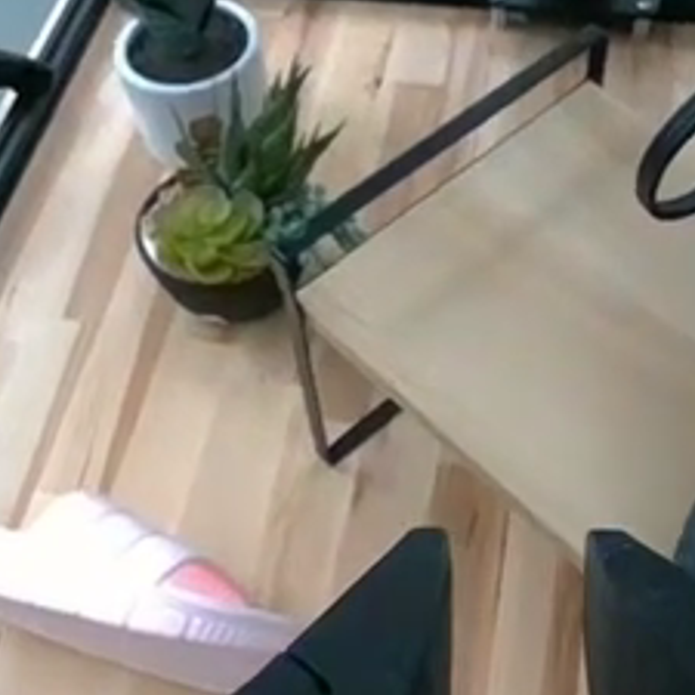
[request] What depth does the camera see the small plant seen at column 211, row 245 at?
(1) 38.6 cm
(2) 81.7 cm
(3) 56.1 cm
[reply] 3
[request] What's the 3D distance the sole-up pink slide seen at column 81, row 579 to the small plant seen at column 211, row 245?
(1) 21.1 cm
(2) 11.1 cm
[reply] 1
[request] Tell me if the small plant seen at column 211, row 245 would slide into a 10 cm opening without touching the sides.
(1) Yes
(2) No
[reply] 1
